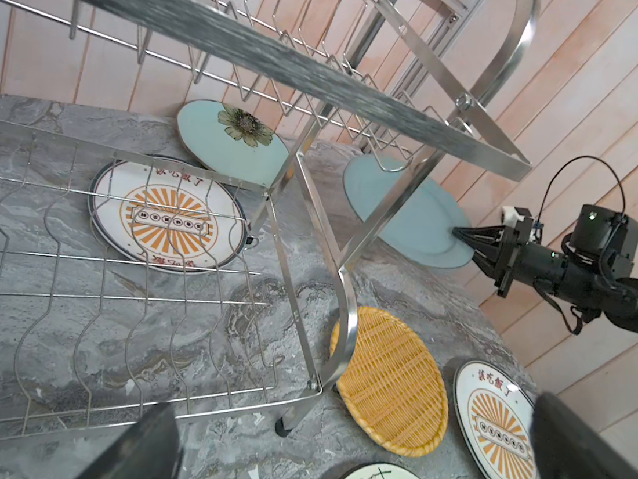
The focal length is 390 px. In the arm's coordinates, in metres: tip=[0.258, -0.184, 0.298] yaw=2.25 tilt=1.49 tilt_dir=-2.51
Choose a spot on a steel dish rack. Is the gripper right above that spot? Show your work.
Steel dish rack: pixel (58, 333)
Where the gripper would land: below the image
Offset right in the image ≈ -0.121 m
Offset up in the image ≈ 0.171 m
Image right, in the arm's axes = (cos(yaw), sin(yaw)) = (cos(2.25), sin(2.25)) = (-0.628, 0.778)
Image up, in the arm's axes = (-sin(yaw), cos(yaw)) = (-0.778, -0.628)
Move = offset right · image right + offset up · image up = -0.121 · (-0.628, 0.778) + 0.171 · (-0.778, -0.628) = (-0.057, -0.202) m
Target = tip + move = (0.258, -0.184) + (-0.057, -0.202) = (0.201, -0.386) m
Distance to move = √((-0.057)² + (-0.202)²) = 0.210 m
Lined up (within 0.02 m)? 0.210 ≥ 0.02, so no
